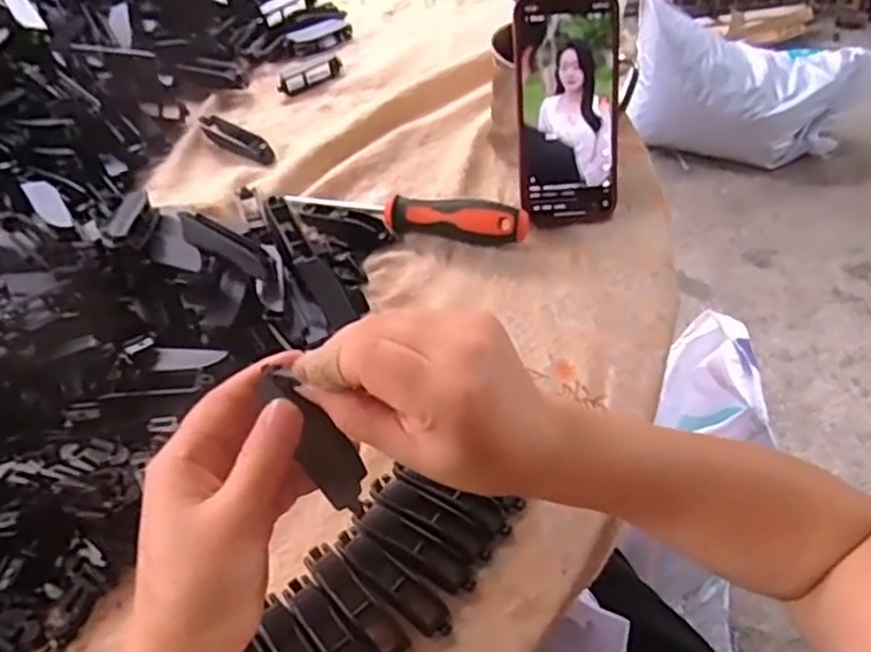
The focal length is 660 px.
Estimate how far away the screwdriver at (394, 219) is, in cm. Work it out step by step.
Edge pixels: (298, 214), (529, 223)
True size across the line of sight ≈ 17.8 cm
Size in the image = √((529 - 298)² + (223 - 214)²) = 231 px
Distance from the camera = focal length × true size / size in the image = 660 × 17.8 / 231 = 50.9 cm
